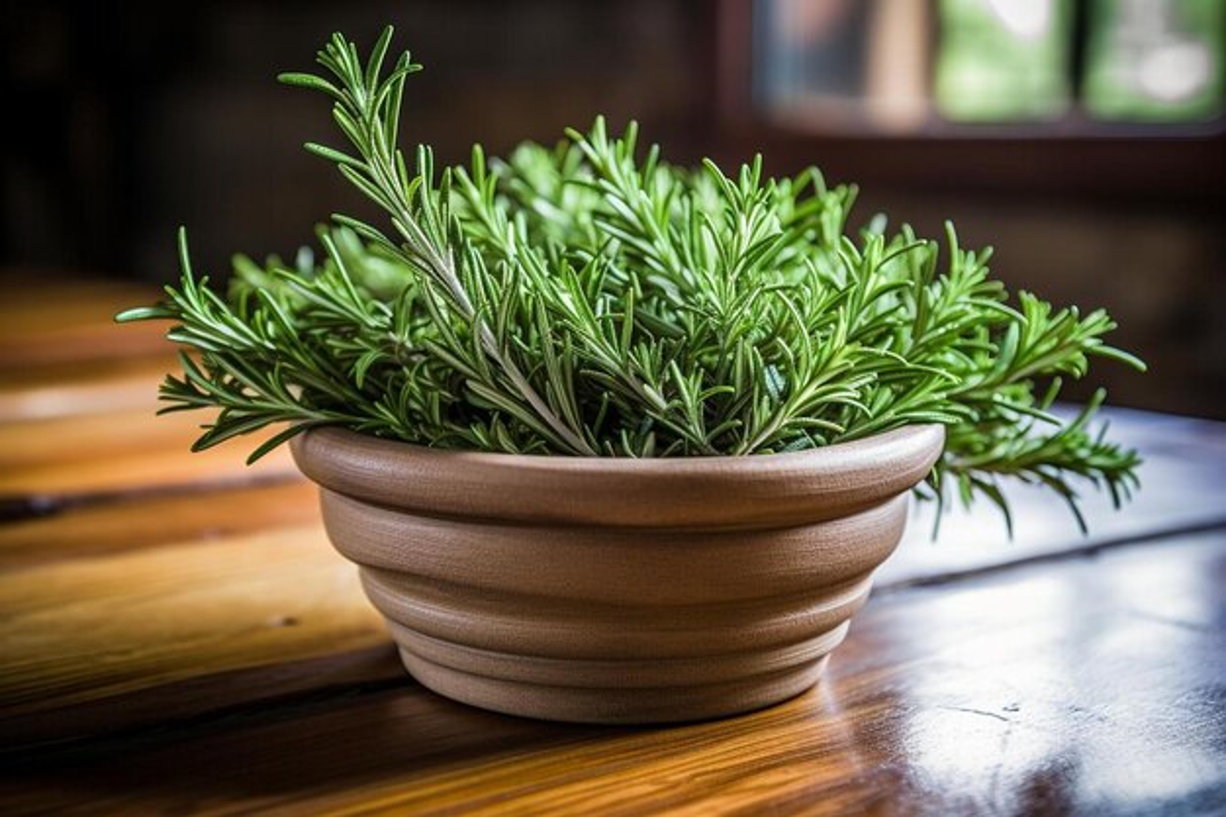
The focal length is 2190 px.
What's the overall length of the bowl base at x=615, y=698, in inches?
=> 5.1 inches
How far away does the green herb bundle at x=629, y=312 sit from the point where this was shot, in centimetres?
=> 67.3 centimetres
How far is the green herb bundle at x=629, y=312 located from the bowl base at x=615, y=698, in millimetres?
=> 122 millimetres
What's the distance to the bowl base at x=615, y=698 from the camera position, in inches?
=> 27.2 inches
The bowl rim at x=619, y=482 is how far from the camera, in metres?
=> 0.641 metres
